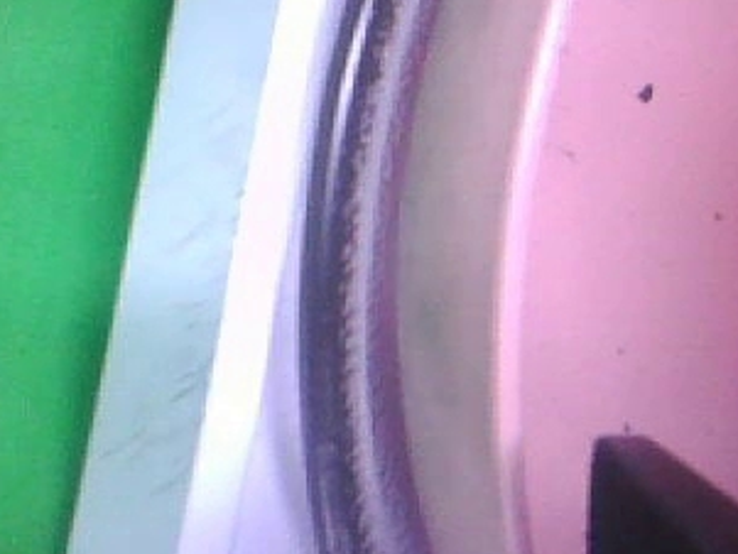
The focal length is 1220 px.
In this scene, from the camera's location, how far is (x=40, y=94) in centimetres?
17.7

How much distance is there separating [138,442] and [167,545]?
0.015 metres

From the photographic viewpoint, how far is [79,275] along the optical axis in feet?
0.607

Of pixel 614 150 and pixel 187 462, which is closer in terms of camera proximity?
pixel 187 462

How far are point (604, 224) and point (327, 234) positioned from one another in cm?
5.2

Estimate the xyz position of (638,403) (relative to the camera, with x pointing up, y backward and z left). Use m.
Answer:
(-0.019, -0.196, -0.041)

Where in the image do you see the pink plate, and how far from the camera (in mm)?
(636, 163), 187 mm

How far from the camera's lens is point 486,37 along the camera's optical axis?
0.431 feet

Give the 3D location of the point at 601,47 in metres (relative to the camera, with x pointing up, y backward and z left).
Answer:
(0.033, -0.178, -0.033)

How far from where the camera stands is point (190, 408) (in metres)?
0.154

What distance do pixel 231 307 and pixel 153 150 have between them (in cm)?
3.0

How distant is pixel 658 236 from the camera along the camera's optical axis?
19.3 centimetres

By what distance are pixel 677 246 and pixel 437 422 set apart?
7.2cm

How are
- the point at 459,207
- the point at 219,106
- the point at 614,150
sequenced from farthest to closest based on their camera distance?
the point at 614,150 > the point at 219,106 > the point at 459,207

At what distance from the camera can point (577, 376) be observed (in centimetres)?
18.5

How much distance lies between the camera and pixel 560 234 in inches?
7.07

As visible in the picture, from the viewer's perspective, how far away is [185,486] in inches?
6.02

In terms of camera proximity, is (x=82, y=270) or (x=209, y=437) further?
(x=82, y=270)

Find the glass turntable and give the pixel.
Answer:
[376,283]
